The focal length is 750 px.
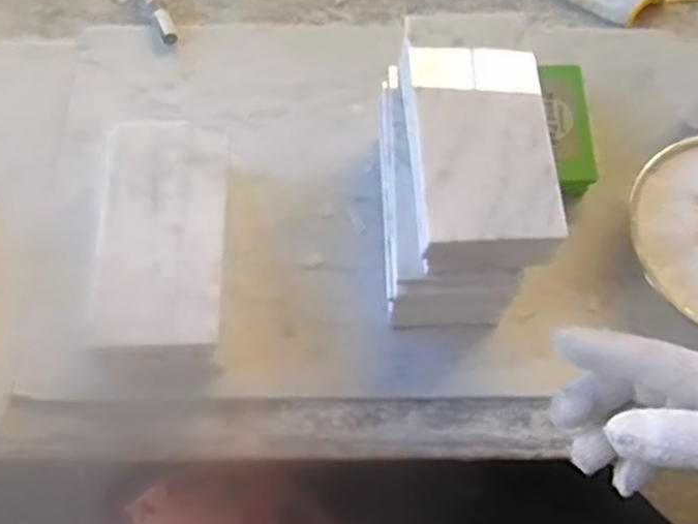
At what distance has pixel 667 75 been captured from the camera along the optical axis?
58.5 cm

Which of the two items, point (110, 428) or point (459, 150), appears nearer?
point (459, 150)

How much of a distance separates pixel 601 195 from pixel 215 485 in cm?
39.5

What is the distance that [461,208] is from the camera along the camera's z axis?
1.348 ft

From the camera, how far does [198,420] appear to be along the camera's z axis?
0.510 m

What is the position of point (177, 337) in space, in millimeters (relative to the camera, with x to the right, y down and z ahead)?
(-103, 44, 458)

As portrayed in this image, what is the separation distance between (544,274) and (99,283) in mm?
304

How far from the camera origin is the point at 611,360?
1.354ft

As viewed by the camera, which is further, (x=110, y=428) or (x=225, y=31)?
(x=225, y=31)

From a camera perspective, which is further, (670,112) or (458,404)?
(670,112)

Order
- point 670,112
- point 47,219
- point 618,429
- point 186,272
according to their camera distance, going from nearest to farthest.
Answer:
point 618,429
point 186,272
point 47,219
point 670,112

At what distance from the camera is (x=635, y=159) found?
0.583 m

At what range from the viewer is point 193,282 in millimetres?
467

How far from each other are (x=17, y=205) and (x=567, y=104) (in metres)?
0.401

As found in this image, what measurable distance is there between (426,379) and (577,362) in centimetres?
11.8

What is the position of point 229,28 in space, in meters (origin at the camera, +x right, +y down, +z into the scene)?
(-0.099, -0.194, 0.604)

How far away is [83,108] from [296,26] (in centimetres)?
18.8

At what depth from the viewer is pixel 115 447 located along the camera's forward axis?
51.4 cm

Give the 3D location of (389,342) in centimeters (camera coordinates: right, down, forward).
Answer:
(2.8, 5.4, 51.4)

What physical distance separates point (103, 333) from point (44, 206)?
12.1 centimetres

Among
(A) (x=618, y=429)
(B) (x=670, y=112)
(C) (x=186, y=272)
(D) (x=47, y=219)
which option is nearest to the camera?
(A) (x=618, y=429)

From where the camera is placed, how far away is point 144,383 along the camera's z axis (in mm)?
498

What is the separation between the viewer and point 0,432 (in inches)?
19.77
